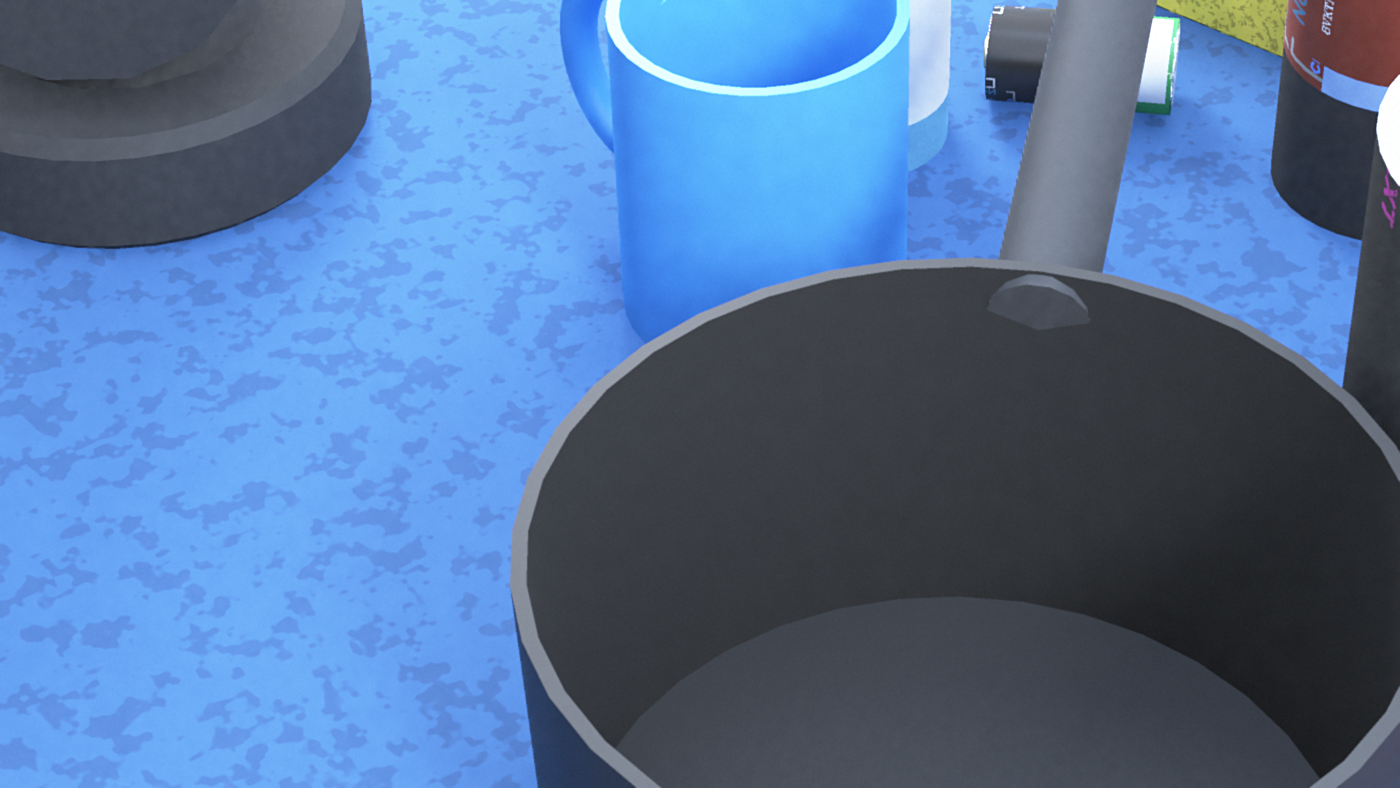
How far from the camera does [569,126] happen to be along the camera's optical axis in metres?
0.83

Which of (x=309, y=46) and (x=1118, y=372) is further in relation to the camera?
(x=309, y=46)

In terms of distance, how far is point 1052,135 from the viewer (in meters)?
0.65

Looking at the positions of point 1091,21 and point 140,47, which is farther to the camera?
point 140,47

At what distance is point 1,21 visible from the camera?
0.76 metres

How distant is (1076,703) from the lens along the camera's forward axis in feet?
2.15

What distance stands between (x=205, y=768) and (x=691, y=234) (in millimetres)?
171

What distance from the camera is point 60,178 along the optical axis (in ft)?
2.55

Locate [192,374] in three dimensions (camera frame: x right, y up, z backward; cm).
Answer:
(-12.5, 0.5, -75.5)

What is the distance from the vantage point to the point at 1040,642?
66.9cm

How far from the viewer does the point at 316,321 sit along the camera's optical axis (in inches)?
30.30

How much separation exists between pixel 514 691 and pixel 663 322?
118 mm

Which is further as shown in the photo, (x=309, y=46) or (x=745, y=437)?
(x=309, y=46)

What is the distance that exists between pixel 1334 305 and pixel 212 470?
279 mm

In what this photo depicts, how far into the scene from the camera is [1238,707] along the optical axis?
0.65 meters

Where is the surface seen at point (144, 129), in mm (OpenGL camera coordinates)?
(-141, 67, -775)

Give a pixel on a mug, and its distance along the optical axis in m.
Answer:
(745, 153), 0.702 m

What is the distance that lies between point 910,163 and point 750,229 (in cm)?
10.5
